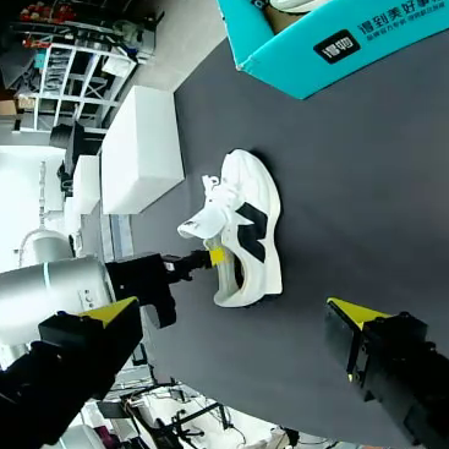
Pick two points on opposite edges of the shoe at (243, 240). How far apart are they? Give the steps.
Physical size ≈ 24.3 cm
Endpoints: (210, 177), (271, 292)
Apparent size = √((271 − 210)² + (292 − 177)²) = 130 px
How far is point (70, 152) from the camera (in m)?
3.202
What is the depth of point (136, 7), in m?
3.508
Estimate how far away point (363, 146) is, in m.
0.342
